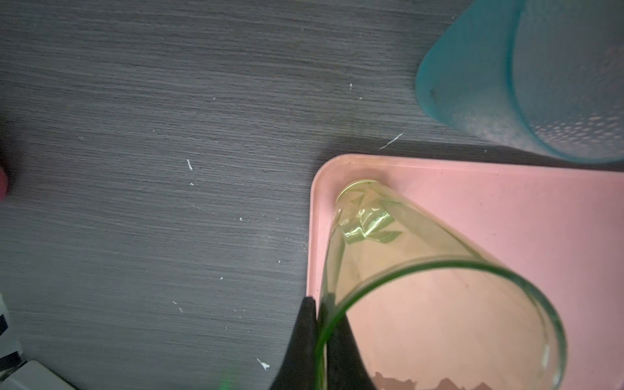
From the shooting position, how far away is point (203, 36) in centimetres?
17.6

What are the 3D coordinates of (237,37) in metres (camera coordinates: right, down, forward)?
(-0.065, -0.112, 0.175)

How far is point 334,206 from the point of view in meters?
0.20

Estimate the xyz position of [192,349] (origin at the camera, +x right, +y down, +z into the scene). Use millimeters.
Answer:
(-158, 189, 271)

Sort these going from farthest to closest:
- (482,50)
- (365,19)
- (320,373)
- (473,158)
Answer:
(473,158), (365,19), (482,50), (320,373)

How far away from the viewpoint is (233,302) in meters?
0.25

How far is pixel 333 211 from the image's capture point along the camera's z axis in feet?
0.67

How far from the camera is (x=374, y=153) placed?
7.71 inches

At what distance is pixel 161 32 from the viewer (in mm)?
176

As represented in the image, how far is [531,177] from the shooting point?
194mm

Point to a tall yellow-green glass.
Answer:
[405, 257]

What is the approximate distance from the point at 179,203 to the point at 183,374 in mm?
226

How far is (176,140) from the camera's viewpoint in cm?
20.0

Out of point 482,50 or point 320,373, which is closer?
point 320,373

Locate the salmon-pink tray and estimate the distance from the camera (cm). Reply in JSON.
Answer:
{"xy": [506, 209], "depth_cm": 20.3}

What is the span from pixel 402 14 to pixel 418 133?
0.09 meters

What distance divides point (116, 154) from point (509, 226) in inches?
14.92

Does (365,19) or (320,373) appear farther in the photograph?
(365,19)
